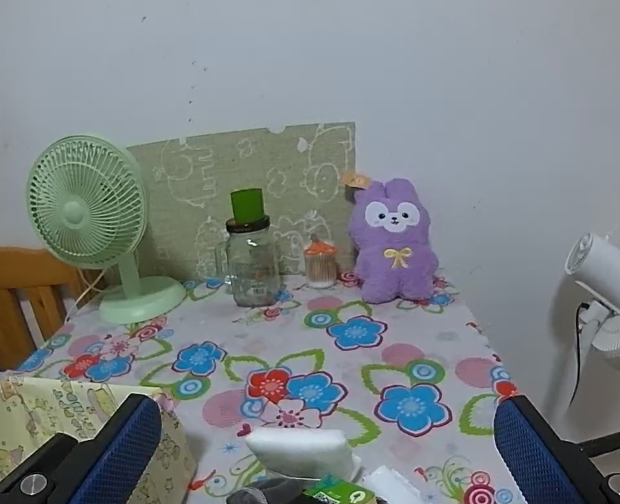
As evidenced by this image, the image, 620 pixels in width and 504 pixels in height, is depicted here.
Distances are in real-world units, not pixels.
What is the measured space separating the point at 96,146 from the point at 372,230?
0.449m

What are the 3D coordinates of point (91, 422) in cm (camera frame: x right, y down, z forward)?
(-20.7, 15.4, 30.7)

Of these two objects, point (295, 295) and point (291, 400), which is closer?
point (291, 400)

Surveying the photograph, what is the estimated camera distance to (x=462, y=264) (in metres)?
0.761

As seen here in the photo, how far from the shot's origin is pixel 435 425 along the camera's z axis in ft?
1.171

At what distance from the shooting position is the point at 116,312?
64.0 cm

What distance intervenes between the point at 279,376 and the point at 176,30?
2.101ft

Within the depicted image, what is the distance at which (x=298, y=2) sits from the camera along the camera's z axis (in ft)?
2.046

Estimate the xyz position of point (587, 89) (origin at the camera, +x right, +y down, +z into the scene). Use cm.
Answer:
(56.2, -35.1, 62.8)

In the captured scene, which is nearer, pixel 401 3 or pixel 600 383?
pixel 401 3

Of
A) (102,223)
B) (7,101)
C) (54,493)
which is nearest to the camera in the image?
(54,493)

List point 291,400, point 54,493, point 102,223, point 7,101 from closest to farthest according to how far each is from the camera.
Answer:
point 54,493 < point 291,400 < point 102,223 < point 7,101

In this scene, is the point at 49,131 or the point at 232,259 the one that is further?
the point at 49,131

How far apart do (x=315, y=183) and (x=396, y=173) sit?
0.493 ft

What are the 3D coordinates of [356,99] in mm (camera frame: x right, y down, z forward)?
(81, -275, 679)

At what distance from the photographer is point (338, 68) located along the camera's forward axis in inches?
26.07

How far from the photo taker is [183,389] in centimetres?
44.8

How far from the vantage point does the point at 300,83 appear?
0.675 metres

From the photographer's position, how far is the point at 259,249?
0.632 meters

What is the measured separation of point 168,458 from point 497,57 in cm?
79.4

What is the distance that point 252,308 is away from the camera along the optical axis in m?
0.648

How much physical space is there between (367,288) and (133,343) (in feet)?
1.250

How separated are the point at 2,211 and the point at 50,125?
26.4 centimetres
